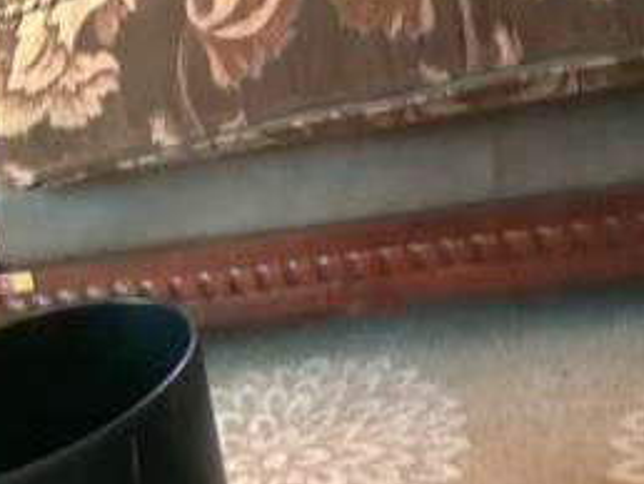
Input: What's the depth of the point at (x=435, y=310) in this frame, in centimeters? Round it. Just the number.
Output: 119
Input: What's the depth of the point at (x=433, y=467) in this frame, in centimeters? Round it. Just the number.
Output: 86
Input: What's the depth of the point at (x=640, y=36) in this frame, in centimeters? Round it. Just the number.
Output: 83
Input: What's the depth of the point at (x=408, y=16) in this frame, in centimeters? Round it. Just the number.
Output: 88
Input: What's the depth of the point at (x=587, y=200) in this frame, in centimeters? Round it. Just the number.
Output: 96
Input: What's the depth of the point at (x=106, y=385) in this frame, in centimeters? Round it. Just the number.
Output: 61
